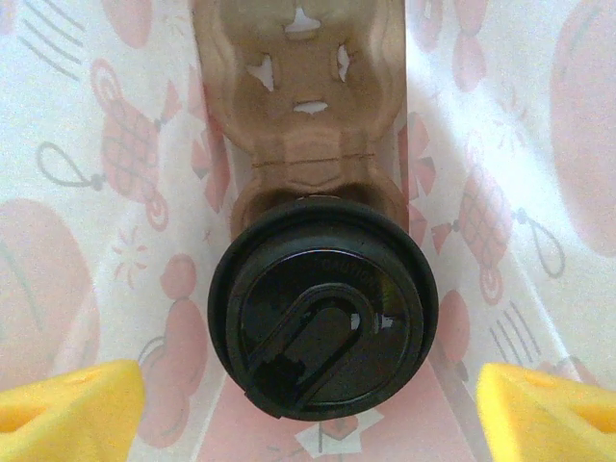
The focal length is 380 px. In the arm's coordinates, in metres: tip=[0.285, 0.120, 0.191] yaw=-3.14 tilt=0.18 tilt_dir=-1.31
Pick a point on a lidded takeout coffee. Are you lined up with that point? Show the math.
Lidded takeout coffee: pixel (322, 332)
Spot straight below the gripper: (316, 311)
Gap right in the image ≈ 0.002 m
Gap up in the image ≈ -0.008 m
Image right, in the arm's axes = (cos(yaw), sin(yaw)) = (cos(-3.14), sin(-3.14)) = (-1.000, -0.002)
Image up, in the arm's axes = (-sin(yaw), cos(yaw)) = (0.002, -1.000)
Move = gap right × image right + gap up × image up = 0.002 × (-1.000, -0.002) + (-0.008) × (0.002, -1.000) = (-0.002, 0.008) m
Target = tip + move = (0.285, 0.120) + (-0.002, 0.008) = (0.283, 0.128) m
Length of the move = √((-0.002)² + 0.008²) = 0.008 m
Lined up (within 0.02 m)? 0.008 < 0.02, so yes
